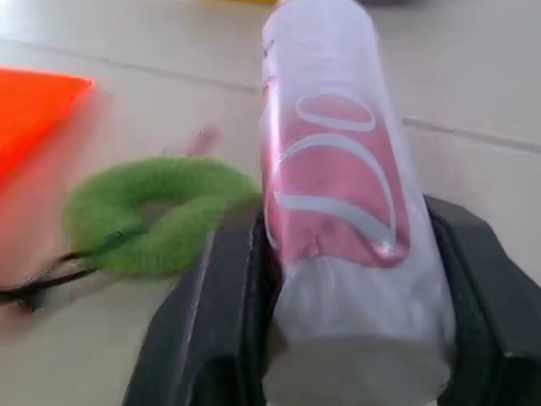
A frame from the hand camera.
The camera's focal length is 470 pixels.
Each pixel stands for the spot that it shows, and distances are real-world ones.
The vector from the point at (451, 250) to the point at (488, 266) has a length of 0.6 centimetres.
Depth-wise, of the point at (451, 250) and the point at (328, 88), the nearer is the point at (451, 250).
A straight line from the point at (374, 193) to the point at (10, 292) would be 14.4 centimetres long.
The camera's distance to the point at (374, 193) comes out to 7.1 centimetres.
